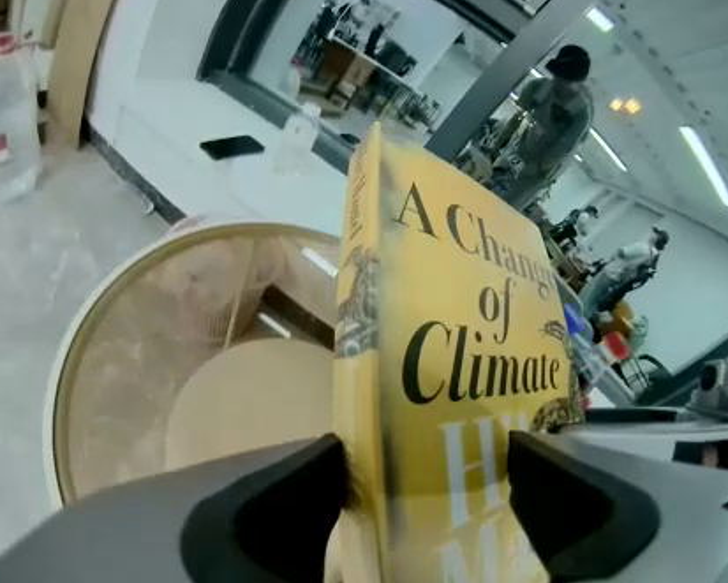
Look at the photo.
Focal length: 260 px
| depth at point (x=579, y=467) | 5.4 cm |
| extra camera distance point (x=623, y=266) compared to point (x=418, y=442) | 219.8 cm |
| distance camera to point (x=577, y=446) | 6.6 cm |
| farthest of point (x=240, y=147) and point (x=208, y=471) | Point (x=240, y=147) |
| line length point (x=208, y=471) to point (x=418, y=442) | 7.3 cm |
